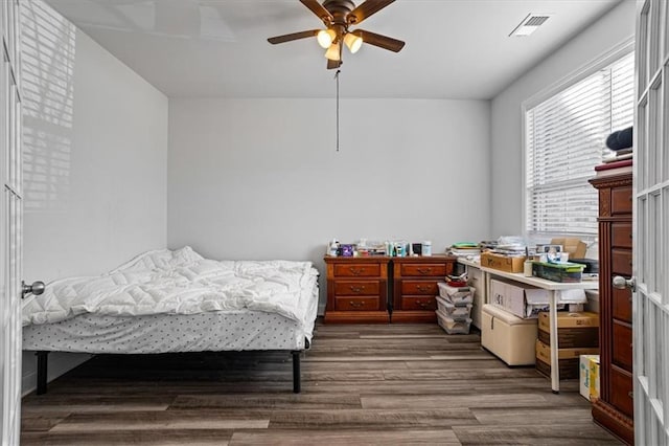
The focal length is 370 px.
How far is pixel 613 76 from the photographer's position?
2.69 meters

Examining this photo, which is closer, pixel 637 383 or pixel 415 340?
pixel 637 383

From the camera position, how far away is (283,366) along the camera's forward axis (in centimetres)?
279

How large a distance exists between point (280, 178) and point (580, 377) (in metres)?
3.50

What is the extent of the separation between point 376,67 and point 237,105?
186cm

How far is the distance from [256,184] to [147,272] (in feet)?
5.36

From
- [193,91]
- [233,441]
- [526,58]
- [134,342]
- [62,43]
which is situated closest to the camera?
[233,441]

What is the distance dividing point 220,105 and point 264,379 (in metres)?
3.36

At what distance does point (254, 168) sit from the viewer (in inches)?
179

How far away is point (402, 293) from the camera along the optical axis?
13.6 feet

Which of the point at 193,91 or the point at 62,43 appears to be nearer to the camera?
the point at 62,43

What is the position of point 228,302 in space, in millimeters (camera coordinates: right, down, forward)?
(-689, 512, 2381)

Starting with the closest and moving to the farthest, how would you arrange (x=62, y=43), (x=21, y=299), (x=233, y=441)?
(x=21, y=299) < (x=233, y=441) < (x=62, y=43)

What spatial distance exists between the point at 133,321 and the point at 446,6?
3009 millimetres

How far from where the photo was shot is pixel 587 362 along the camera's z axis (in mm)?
2270

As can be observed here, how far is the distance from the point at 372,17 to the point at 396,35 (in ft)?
1.12

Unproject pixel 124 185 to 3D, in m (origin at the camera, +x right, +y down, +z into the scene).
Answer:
(-2.07, -0.37, 3.62)

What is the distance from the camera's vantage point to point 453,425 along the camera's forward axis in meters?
2.01

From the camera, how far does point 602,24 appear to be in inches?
107

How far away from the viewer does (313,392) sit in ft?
7.86

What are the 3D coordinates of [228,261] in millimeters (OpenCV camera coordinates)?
(-1250, 449, 4320)

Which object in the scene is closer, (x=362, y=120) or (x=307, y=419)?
(x=307, y=419)

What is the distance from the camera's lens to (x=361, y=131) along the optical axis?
15.0ft
